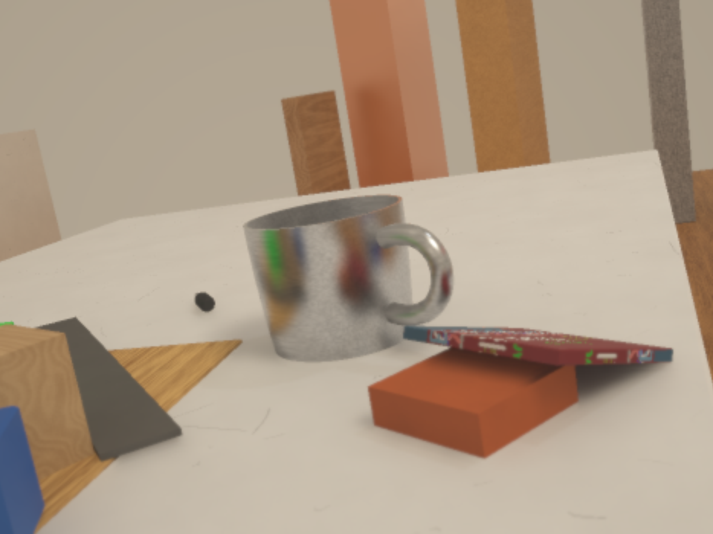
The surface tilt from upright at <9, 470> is 0°.
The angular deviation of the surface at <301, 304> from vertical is 4°.
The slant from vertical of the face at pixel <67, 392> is 0°.
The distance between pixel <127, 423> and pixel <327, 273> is 10.8 cm.
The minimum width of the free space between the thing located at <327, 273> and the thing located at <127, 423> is 6.7 cm.
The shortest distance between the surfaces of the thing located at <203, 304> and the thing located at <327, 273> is 8.9 cm.
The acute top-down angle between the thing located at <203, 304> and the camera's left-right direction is 68°.
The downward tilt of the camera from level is 12°.
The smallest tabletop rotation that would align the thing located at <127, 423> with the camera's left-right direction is 62°.
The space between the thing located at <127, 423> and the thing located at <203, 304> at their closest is 6.8 cm.
